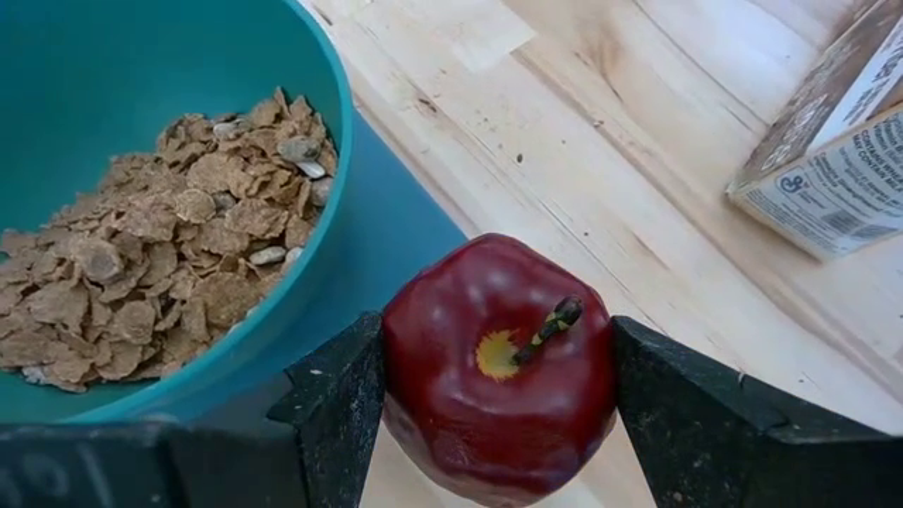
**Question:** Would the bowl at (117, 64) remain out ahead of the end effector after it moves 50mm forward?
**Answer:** yes

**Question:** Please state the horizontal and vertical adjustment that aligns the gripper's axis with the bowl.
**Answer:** 141mm left, 65mm up

